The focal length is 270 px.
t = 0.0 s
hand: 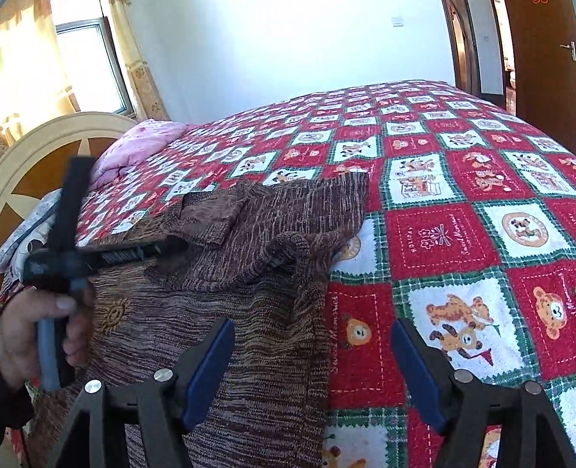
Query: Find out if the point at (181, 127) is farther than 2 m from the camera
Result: no
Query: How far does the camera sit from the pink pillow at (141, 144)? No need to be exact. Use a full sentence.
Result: The estimated depth of the pink pillow at (141, 144) from the camera is 1.19 m.
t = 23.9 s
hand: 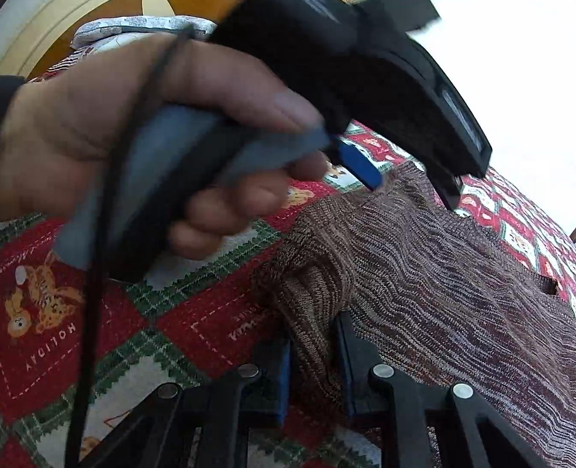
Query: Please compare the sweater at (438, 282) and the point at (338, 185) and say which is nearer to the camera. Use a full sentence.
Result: From the camera's viewpoint, the closer of the sweater at (438, 282) and the point at (338, 185) is the sweater at (438, 282).
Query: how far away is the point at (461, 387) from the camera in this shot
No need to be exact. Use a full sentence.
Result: In this image, the depth of the point at (461, 387) is roughly 0.05 m.
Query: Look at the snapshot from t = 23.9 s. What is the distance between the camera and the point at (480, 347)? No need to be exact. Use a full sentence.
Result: Along the camera's viewing axis, the point at (480, 347) is 0.11 m out.
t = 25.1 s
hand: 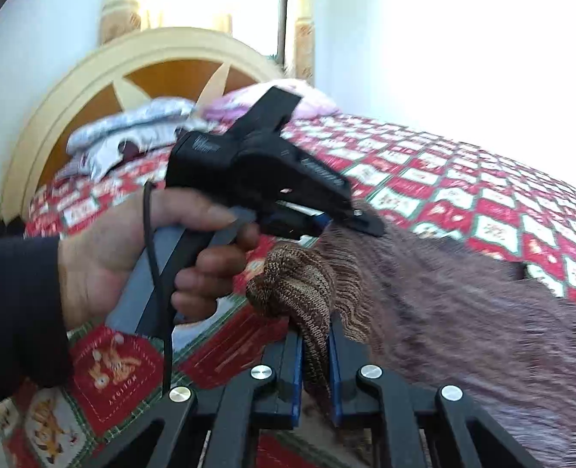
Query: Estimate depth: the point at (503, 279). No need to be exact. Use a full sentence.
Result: Looking through the camera, the point at (503, 279) is about 0.21 m away.
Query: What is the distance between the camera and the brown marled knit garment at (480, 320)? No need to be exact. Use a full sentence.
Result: Relative to the camera, the brown marled knit garment at (480, 320) sits at a depth of 0.17 m.
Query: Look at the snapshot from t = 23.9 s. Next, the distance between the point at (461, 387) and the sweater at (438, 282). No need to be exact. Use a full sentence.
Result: The distance separating the point at (461, 387) and the sweater at (438, 282) is roughly 0.09 m.
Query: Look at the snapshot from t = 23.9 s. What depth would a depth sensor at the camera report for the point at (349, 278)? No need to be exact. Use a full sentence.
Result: The camera's distance to the point at (349, 278) comes out to 0.11 m.
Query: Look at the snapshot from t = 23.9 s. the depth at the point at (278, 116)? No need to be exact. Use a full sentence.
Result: The picture puts the point at (278, 116) at a depth of 0.08 m.
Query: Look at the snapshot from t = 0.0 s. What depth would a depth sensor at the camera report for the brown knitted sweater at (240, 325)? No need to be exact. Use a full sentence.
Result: Measured from the camera, the brown knitted sweater at (240, 325) is 0.19 m away.
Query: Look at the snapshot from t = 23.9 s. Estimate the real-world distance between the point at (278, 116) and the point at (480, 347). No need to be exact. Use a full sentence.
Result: The point at (278, 116) and the point at (480, 347) are 0.15 m apart.
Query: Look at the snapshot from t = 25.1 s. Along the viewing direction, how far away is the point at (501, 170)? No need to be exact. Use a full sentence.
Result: From the lens, the point at (501, 170) is about 0.63 m away.
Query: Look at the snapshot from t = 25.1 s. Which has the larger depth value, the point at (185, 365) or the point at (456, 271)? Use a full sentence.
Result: When the point at (185, 365) and the point at (456, 271) are compared by camera distance, the farther is the point at (456, 271).
